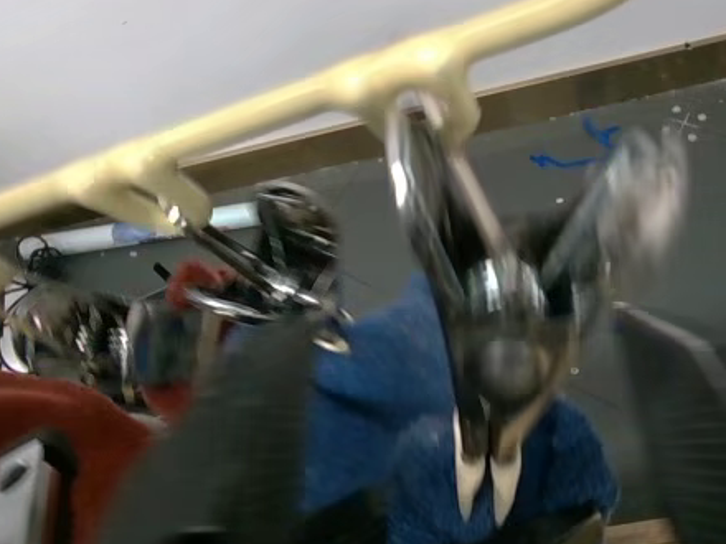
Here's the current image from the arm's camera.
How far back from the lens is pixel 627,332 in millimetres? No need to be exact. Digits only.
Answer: 97
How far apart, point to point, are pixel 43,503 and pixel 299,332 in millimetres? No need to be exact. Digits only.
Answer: 66
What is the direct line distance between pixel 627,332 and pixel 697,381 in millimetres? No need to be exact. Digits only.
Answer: 19
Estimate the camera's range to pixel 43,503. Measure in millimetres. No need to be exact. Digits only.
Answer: 124
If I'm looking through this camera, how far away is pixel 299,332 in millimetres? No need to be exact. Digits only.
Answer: 97
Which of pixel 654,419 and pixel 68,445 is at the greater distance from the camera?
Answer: pixel 68,445
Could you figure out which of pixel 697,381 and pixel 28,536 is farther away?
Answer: pixel 28,536
